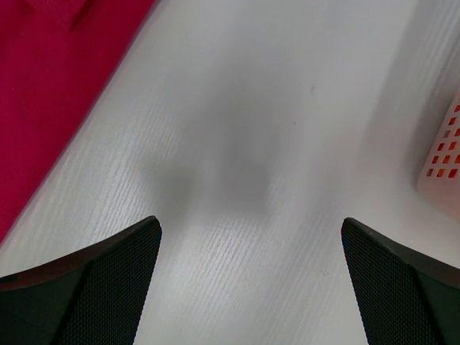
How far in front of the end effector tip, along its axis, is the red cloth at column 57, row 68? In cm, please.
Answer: approx. 8.9 cm
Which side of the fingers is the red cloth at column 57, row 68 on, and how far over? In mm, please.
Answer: 115 mm to the left
